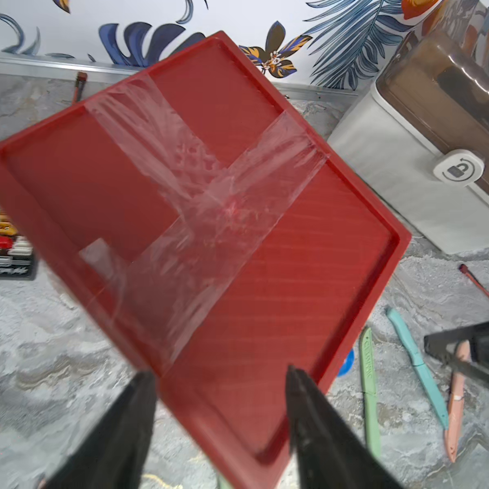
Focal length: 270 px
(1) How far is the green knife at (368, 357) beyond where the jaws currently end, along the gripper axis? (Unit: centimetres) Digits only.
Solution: 22.2
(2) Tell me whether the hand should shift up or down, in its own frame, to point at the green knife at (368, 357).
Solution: down
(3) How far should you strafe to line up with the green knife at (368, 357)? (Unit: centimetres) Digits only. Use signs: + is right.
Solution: 21.8
